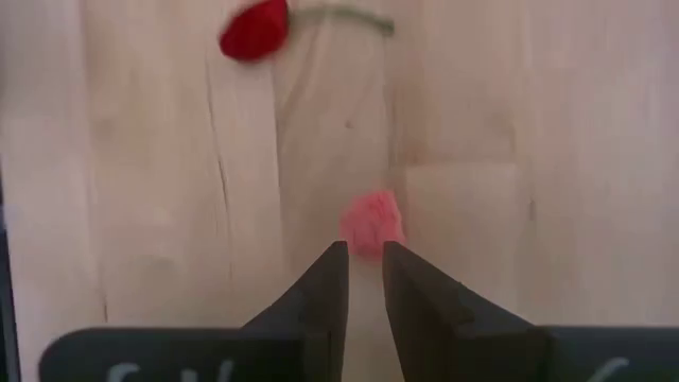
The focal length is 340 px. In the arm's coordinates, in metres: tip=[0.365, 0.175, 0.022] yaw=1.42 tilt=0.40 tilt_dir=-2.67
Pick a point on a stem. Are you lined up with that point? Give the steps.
Stem: at (383, 24)
Where the gripper would land: (379, 237)
Error right in the image: about 0.001 m
Error up in the image: about 0.083 m
Image right, in the arm's axes = (cos(yaw), sin(yaw)) = (cos(1.42), sin(1.42)) = (0.150, 0.989)
Image up, in the arm's axes = (-sin(yaw), cos(yaw)) = (-0.989, 0.150)
Move = error right * image right + error up * image up = 0.001 * (0.150, 0.989) + 0.083 * (-0.989, 0.150) = (-0.082, 0.013) m
New position = tip + move = (0.365, 0.175) + (-0.082, 0.013) = (0.283, 0.188) m
Length of the move = sqrt((-0.082)^2 + 0.013^2) = 0.083 m
Lined up (within 0.02 m)? 0.083 >= 0.02, so no
